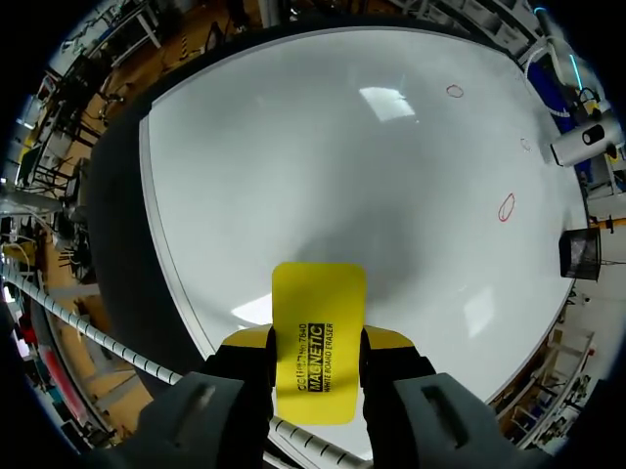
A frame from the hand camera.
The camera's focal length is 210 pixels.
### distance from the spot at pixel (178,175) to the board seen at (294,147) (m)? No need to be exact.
about 0.11 meters

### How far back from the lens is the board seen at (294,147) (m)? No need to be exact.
about 0.16 meters

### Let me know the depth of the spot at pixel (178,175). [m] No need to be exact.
about 0.16 meters

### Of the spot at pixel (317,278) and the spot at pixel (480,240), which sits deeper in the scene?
the spot at pixel (480,240)

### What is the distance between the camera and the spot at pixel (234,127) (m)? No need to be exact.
about 0.16 meters

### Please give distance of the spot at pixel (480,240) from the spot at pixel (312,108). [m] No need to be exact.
about 0.21 meters

